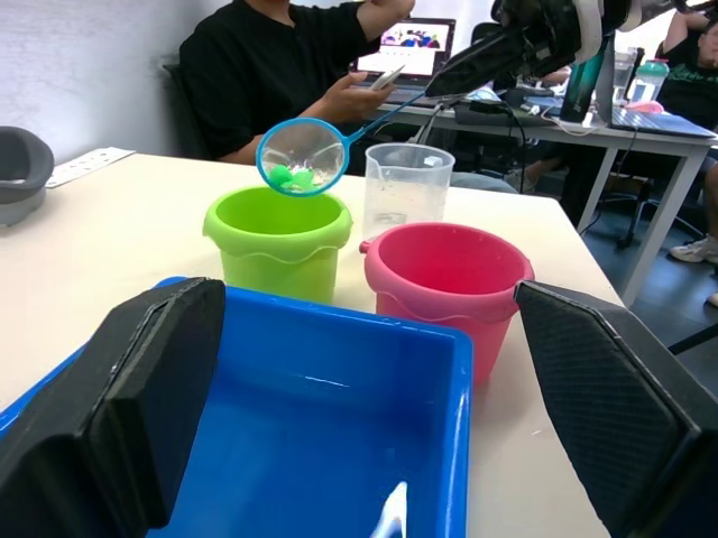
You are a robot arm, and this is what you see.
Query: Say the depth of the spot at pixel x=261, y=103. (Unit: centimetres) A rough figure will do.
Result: 95 centimetres.
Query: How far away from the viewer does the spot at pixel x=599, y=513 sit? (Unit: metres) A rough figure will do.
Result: 0.07 metres.
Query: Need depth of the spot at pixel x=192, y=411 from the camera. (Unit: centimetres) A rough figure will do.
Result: 8 centimetres.
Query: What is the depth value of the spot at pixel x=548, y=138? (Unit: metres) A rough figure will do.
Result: 1.14 metres.
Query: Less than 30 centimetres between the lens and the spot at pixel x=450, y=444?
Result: Yes.
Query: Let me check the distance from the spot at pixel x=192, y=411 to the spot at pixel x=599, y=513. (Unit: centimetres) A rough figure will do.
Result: 7 centimetres.
